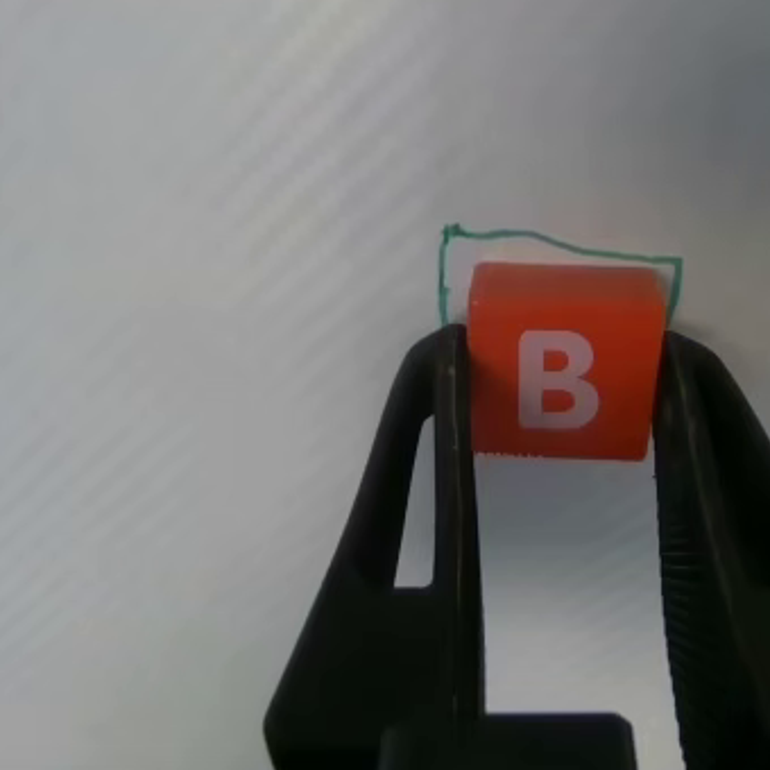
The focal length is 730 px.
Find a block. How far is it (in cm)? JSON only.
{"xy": [565, 320], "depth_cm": 10.9}
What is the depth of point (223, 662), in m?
0.176
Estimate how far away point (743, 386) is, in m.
0.131
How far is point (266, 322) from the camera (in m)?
0.130
